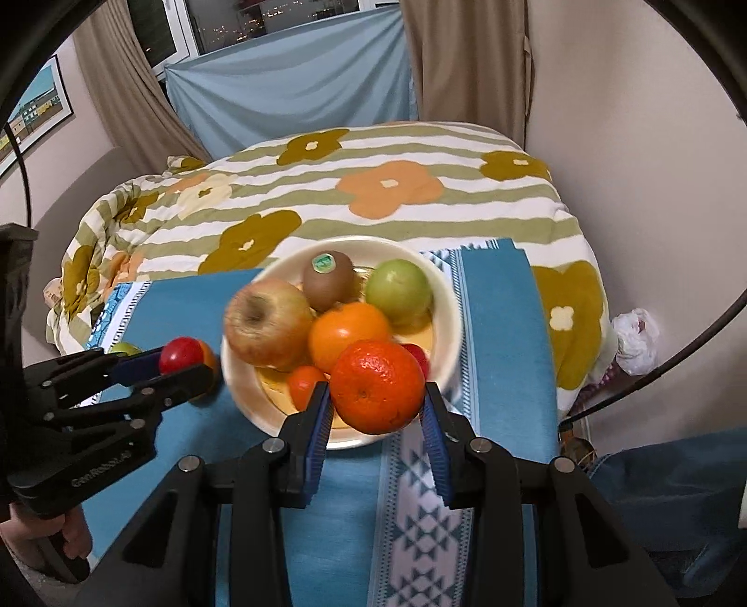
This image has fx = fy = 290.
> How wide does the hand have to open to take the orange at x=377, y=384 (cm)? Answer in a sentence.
A gripper closing on the orange at x=377, y=384 needs an opening of about 3.7 centimeters.
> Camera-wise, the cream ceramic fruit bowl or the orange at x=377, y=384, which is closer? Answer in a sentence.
Between the cream ceramic fruit bowl and the orange at x=377, y=384, the one more in the foreground is the orange.
